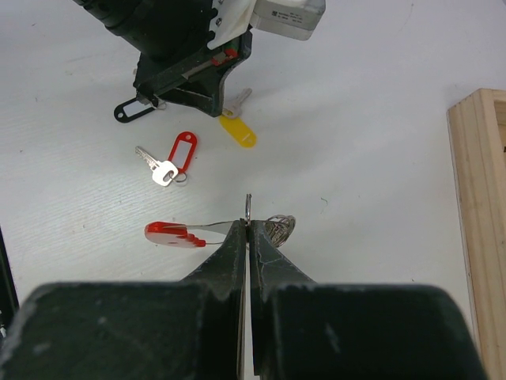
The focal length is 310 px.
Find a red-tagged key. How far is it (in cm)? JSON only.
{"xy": [185, 146], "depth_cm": 32.5}
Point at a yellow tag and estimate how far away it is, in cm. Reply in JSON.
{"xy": [238, 130], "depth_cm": 34.0}
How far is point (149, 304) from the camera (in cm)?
3.3
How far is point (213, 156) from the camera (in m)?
0.33
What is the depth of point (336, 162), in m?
0.35
